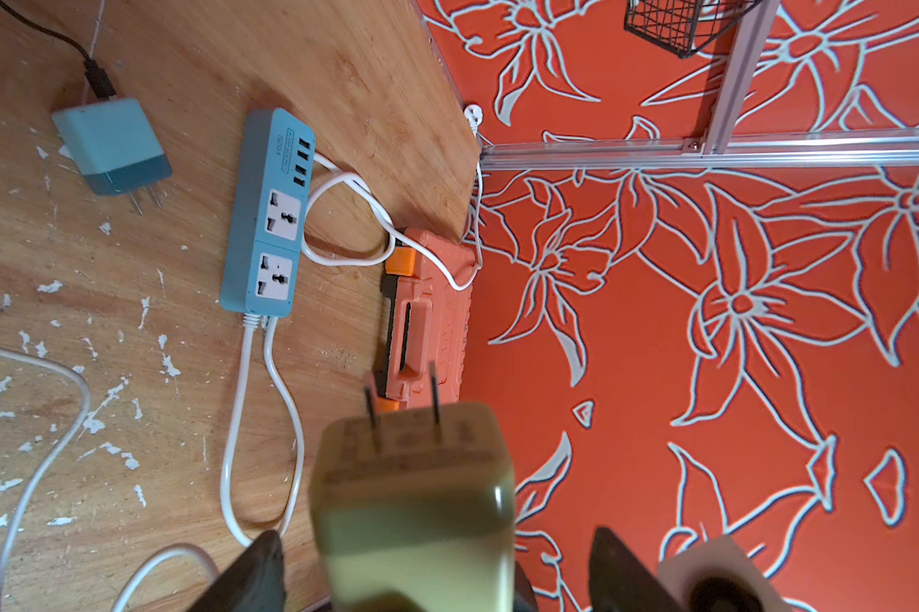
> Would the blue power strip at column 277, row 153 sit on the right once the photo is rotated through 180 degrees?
yes
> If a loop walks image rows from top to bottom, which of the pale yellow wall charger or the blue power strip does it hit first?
the blue power strip
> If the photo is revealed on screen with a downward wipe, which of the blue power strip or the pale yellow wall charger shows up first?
the blue power strip
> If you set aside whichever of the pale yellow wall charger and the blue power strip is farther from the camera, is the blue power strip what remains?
no
